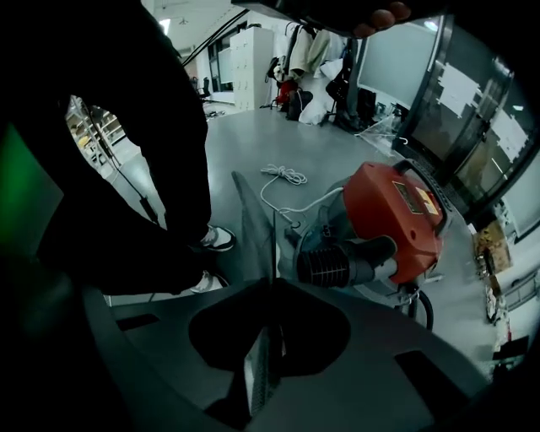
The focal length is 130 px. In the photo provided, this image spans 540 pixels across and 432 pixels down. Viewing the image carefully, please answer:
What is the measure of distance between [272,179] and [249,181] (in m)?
0.146

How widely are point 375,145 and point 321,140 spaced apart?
0.838 m

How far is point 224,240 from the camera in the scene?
507 mm

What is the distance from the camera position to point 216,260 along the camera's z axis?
0.525m

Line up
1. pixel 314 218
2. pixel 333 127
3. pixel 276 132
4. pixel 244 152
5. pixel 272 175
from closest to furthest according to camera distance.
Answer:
1. pixel 314 218
2. pixel 272 175
3. pixel 244 152
4. pixel 276 132
5. pixel 333 127

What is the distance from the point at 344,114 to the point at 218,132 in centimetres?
163.5

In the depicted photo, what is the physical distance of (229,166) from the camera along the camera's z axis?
87.5 cm

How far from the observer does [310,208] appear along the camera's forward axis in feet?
2.218

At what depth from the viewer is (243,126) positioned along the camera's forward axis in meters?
1.321

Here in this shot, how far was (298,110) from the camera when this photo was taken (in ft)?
4.634

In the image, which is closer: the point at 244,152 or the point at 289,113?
the point at 244,152

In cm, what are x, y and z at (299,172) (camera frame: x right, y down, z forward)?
(19.0, -30.3, 84.9)

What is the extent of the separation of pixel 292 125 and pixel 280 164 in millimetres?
935

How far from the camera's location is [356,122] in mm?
1332

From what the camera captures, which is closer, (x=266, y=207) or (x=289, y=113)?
(x=266, y=207)

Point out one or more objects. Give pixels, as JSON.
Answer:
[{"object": "ribbed black hose stub", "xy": [337, 263]}, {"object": "vacuum", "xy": [396, 207]}]

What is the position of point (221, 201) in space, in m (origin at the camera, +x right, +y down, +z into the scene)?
(-0.287, -0.085, 0.698)

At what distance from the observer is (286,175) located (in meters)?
0.794
